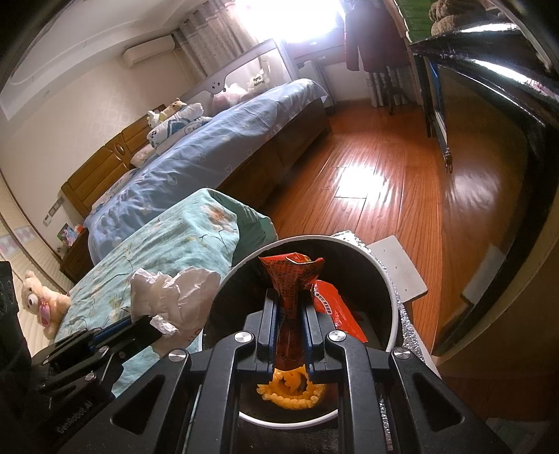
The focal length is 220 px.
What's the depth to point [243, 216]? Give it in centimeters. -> 47.1 cm
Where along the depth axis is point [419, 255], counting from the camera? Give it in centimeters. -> 62.4 cm
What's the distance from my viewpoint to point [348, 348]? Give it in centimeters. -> 7.0 cm
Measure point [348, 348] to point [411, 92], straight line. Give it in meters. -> 2.370 m
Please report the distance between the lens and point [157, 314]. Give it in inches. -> 4.8 in
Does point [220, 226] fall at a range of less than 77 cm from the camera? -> yes
